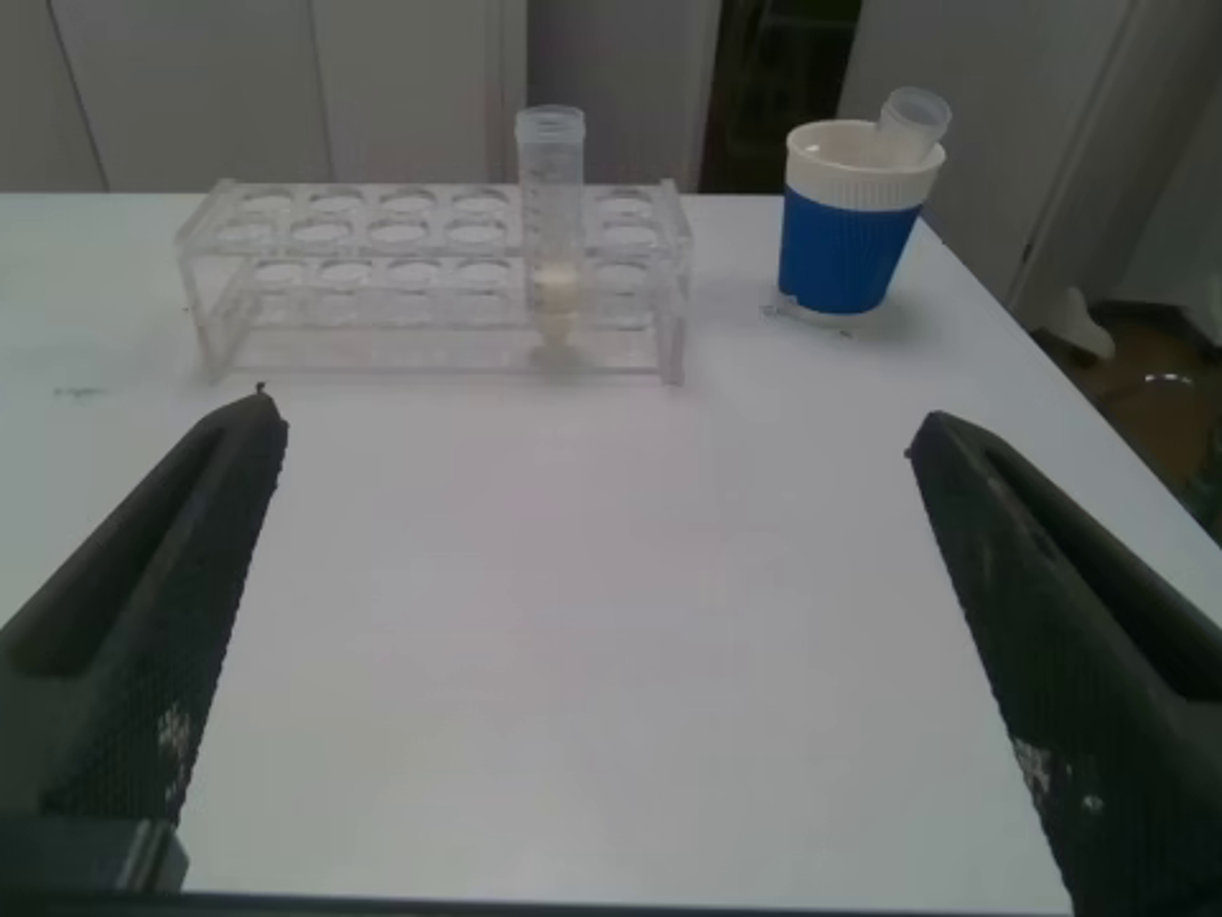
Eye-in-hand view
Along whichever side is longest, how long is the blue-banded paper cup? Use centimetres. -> ~10.4 centimeters
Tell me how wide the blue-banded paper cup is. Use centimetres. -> ~6.3 centimeters
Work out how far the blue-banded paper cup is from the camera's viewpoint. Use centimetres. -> ~40.7 centimeters
